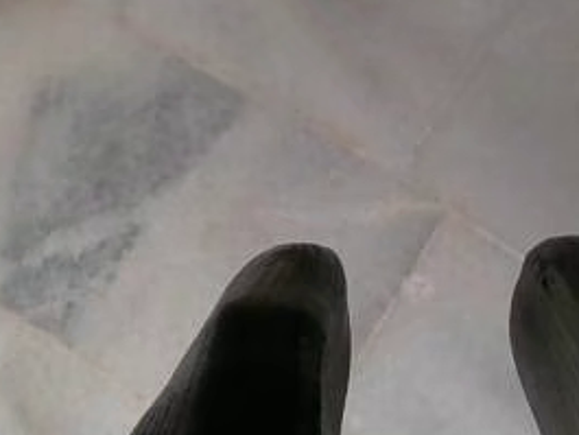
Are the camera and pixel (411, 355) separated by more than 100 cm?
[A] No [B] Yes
[A]
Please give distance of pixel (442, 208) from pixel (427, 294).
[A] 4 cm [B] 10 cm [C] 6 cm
[C]
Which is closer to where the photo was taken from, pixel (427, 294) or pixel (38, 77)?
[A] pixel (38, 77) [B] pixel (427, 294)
[B]
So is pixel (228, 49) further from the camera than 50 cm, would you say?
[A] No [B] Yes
[B]
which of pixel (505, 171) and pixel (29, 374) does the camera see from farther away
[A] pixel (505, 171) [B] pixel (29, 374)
[B]
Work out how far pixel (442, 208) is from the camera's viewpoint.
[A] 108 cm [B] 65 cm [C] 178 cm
[B]
